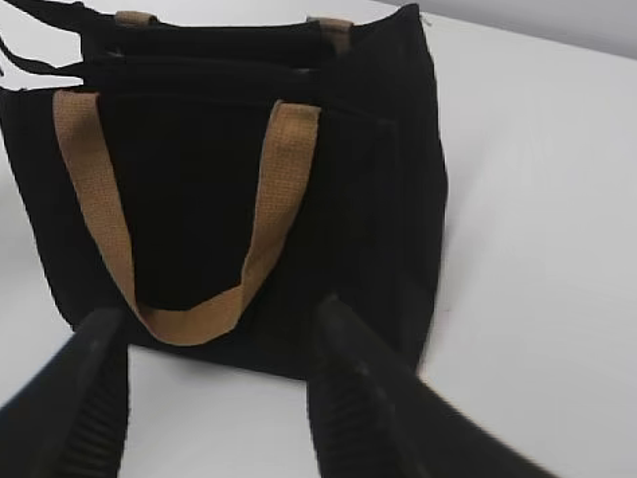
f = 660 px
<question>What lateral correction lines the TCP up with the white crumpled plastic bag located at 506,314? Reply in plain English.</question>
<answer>This photo doesn't show any white crumpled plastic bag.</answer>
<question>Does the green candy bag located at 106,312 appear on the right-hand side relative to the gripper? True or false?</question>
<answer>I'd need a view that shows the green candy bag, and this one doesn't.</answer>
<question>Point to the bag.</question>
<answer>358,194</answer>
